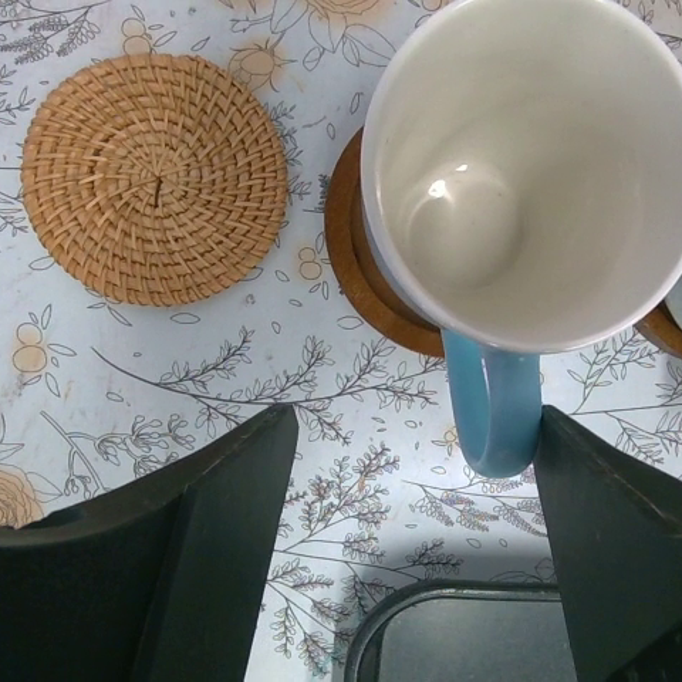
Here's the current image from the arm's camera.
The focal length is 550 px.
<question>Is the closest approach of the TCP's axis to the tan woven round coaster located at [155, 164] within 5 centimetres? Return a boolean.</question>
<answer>False</answer>
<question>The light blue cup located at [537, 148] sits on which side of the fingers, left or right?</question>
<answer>Right.</answer>
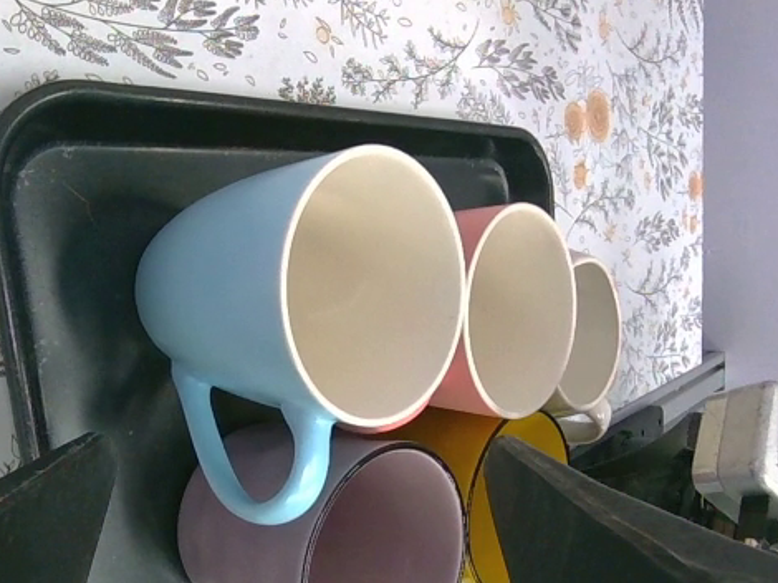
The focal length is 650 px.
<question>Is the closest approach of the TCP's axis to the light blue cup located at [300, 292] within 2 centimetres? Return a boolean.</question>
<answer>False</answer>
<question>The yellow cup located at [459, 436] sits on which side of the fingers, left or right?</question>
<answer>Right.</answer>
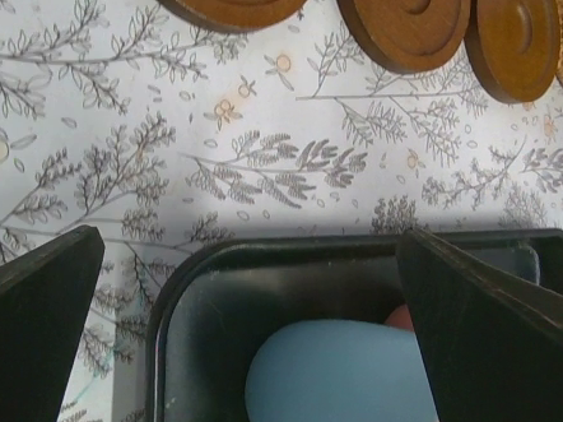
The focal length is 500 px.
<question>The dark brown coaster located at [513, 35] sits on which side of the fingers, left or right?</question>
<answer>Right.</answer>
